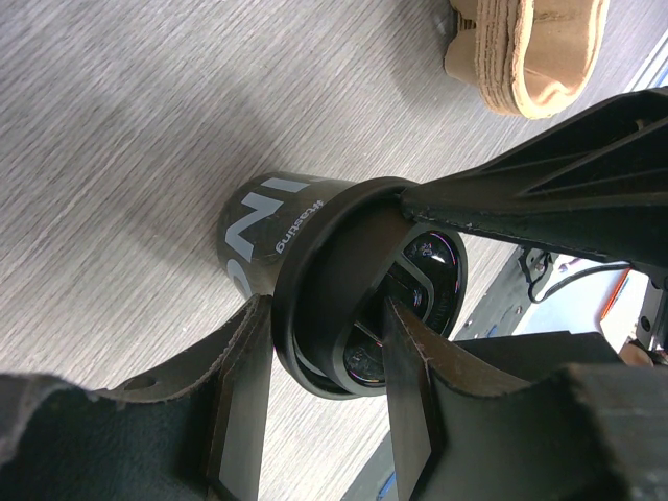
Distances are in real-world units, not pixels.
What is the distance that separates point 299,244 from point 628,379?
104mm

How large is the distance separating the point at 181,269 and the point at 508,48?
0.203 metres

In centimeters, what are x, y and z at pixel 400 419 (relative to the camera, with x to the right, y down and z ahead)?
(1.6, 4.1, 10.1)

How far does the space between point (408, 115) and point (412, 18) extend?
0.056 meters

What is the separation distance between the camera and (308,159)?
23.0 cm

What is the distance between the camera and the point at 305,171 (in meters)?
0.231

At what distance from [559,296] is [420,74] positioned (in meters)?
0.425

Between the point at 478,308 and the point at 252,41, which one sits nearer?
the point at 252,41

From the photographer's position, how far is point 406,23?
241mm

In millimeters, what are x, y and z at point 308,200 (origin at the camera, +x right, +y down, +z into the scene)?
(-10, -19, 153)

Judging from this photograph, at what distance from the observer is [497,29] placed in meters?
0.213

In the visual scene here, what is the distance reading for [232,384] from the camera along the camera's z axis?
80 mm

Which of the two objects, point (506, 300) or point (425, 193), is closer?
point (425, 193)

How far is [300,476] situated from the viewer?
32.2 cm

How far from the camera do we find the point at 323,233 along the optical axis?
0.421 feet

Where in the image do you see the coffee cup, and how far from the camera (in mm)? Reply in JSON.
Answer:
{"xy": [266, 224], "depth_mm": 164}

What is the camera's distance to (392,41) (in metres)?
0.239

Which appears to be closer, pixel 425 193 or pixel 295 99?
pixel 425 193
